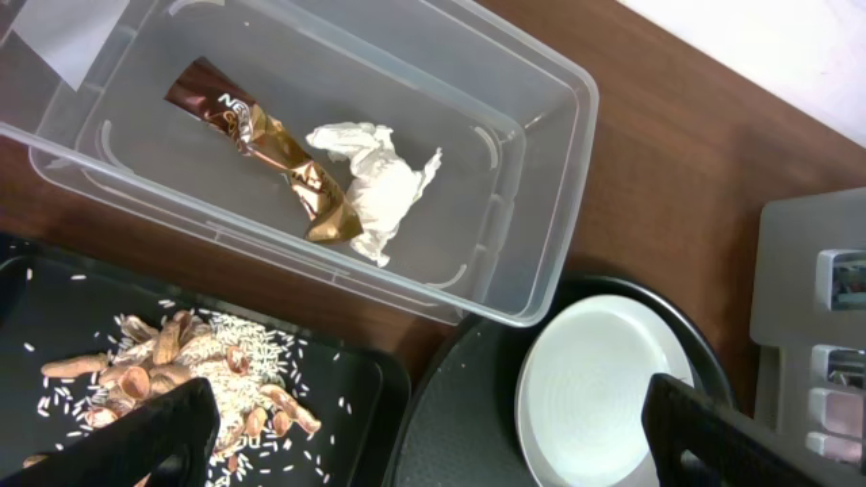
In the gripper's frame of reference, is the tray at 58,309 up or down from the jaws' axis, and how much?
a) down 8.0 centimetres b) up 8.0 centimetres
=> a
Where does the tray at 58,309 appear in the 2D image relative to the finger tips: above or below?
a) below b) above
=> b
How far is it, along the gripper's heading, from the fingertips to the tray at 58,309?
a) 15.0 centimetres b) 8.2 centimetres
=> a
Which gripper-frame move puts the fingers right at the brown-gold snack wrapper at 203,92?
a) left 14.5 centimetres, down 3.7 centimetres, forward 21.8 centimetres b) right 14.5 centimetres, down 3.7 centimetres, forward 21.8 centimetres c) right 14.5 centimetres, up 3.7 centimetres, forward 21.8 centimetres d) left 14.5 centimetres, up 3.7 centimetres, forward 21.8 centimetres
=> d
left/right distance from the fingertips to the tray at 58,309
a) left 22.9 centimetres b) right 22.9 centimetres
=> a
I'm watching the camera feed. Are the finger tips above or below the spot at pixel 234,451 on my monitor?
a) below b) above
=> b
